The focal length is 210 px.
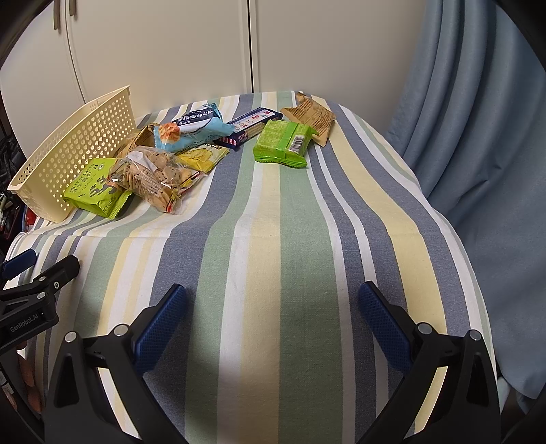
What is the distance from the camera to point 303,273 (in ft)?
0.39

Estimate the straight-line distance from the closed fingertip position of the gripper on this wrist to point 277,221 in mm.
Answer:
44

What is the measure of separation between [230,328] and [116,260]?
0.10m

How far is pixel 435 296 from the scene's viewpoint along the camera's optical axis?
0.338ft

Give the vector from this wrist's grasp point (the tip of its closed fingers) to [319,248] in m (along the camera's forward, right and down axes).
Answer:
(0.000, 0.029, -0.022)

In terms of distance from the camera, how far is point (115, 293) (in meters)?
0.11

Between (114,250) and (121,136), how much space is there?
306mm

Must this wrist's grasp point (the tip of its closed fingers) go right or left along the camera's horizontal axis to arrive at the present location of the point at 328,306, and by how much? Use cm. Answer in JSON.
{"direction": "right", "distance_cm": 3.0}

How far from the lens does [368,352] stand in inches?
3.51

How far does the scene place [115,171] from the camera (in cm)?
19.0

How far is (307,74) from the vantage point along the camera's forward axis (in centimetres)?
36.7

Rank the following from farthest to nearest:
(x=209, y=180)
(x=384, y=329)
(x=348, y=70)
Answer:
1. (x=348, y=70)
2. (x=209, y=180)
3. (x=384, y=329)

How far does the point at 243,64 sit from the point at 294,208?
1.216 feet

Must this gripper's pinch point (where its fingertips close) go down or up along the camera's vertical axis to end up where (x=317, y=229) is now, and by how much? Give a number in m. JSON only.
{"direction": "up", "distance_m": 0.034}

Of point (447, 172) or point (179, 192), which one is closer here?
point (179, 192)

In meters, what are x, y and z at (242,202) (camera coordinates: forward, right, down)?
(0.199, -0.029, -0.023)

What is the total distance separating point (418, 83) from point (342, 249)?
428 millimetres

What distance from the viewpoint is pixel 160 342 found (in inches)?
2.80

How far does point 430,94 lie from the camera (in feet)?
0.87

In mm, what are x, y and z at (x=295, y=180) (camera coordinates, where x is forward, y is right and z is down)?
(226, 25, -49)

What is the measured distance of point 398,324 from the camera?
0.07m

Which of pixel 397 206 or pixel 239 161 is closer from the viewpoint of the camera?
pixel 397 206

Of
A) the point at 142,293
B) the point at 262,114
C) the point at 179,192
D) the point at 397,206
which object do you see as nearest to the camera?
the point at 142,293

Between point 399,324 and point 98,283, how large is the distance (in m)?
0.18

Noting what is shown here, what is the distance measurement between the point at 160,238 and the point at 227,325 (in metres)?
0.08

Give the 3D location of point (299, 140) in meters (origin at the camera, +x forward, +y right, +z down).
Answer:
(0.235, 0.033, -0.101)

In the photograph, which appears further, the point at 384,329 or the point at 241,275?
the point at 241,275
